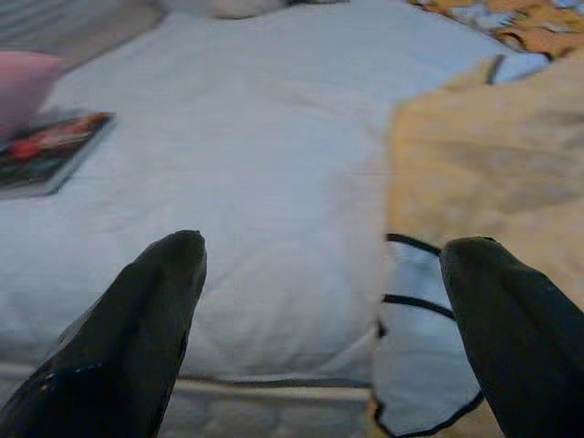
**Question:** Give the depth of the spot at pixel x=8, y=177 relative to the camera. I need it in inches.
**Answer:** That's 18.0 inches.

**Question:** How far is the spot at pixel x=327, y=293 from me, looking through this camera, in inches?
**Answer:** Looks like 12.1 inches.

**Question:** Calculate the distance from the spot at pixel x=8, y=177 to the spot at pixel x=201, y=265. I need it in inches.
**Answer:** 19.4 inches

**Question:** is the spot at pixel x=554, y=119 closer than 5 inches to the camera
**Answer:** no

